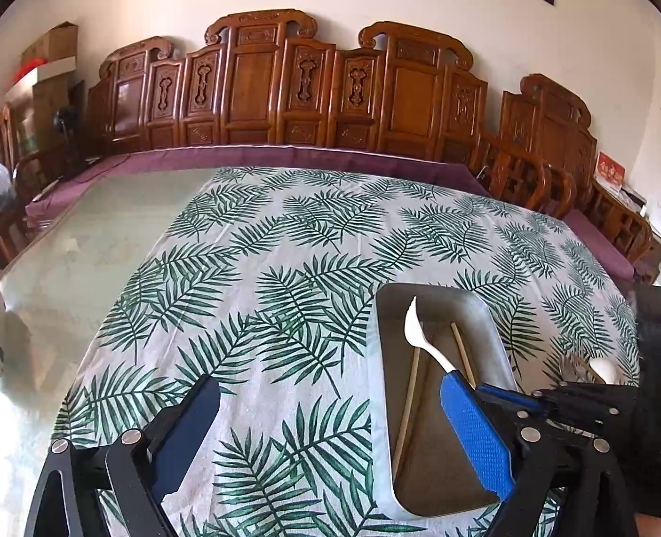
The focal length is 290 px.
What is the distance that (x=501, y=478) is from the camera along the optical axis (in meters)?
0.055

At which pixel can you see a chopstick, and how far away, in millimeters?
(410, 399), 234 millimeters

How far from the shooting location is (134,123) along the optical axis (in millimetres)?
1117

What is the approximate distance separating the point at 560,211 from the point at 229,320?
1005 mm

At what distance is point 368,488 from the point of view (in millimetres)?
172

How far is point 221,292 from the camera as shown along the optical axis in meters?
0.318

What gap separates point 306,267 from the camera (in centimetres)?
36.6

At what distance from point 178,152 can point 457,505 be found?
55.97 inches

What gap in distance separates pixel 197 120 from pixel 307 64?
0.562 meters

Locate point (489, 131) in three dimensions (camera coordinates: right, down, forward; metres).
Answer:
(0.763, -0.683, 1.141)

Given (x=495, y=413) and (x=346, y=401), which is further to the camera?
(x=346, y=401)

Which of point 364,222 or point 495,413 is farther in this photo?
point 364,222

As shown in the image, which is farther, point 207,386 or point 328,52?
point 328,52

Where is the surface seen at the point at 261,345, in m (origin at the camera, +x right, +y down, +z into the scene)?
(-0.068, 0.075, 0.270)

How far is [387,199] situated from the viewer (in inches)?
21.55

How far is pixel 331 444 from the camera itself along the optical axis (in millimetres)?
200

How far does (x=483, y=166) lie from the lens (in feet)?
3.511

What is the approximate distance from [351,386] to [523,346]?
9.00 inches

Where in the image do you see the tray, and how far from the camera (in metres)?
(379,352), 0.210 metres
